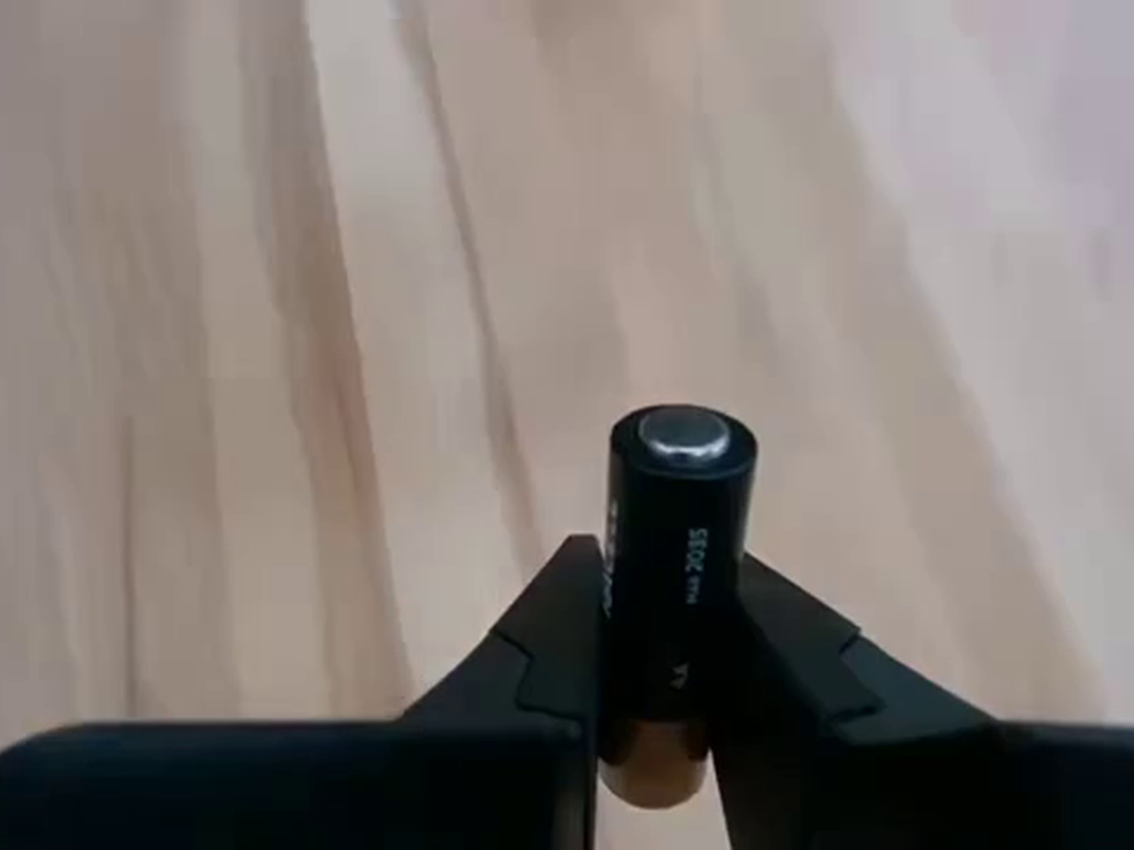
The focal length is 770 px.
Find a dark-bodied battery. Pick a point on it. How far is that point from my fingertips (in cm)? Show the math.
Where the fingertips would meet: at (653, 558), depth ≈ 10.9 cm
Dark-bodied battery: at (681, 447), depth ≈ 7.7 cm
Ahead = object depth − fingertip depth = 7.7 − 10.9 = -3.2 cm
Right of the fingertips ≈ 0.0 cm
Down from the fingertips ≈ -1.7 cm
Distance = √(ahead² + right² + down²) = √((-3.2)² + 0.0² + (-1.7)²) = 3.6 cm
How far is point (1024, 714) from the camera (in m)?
0.264
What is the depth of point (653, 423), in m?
0.080
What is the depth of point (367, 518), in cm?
23.6
